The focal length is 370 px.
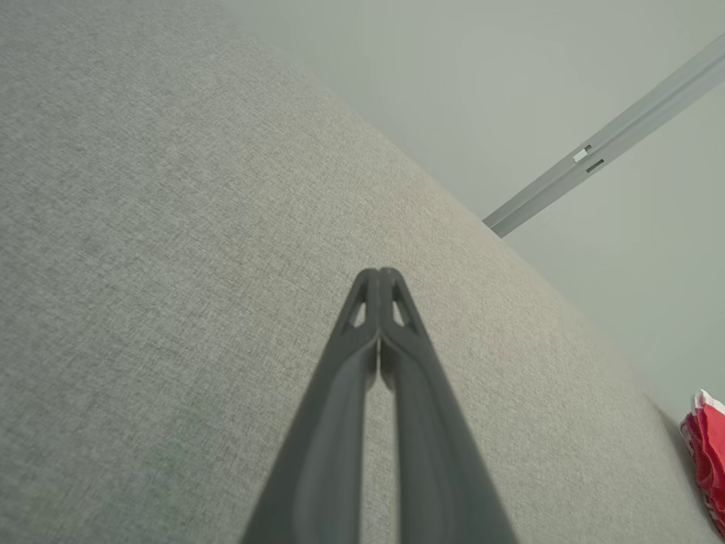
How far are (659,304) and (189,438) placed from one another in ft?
3.51

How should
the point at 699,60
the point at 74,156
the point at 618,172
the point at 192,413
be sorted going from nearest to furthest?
1. the point at 192,413
2. the point at 74,156
3. the point at 699,60
4. the point at 618,172

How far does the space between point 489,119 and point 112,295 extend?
0.70 metres

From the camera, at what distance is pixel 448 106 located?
0.67 m

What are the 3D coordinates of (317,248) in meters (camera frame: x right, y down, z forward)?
(-0.027, -0.015, 0.227)

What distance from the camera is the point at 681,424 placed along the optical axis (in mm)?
501

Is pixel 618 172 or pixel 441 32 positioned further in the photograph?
pixel 618 172

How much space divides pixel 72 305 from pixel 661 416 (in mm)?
636

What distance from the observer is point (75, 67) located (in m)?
0.19

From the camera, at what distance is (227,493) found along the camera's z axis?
13.9 cm

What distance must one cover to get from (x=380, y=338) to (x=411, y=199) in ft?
0.92

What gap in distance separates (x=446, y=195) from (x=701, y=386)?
1.11 meters

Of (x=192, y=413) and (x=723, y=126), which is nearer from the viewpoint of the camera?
(x=192, y=413)

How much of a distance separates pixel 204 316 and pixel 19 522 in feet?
0.28

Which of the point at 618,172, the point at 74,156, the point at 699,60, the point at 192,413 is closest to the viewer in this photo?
the point at 192,413

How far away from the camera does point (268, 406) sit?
0.16 m

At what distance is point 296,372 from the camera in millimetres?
176

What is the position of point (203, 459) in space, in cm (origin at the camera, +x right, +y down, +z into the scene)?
(-5.9, 7.0, 13.9)

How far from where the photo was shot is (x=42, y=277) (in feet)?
0.44

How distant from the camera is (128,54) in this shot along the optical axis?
0.22 metres

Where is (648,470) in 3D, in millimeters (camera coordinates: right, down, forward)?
(278, 193, 344)

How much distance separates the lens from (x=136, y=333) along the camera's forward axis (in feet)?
0.47

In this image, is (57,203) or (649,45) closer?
(57,203)
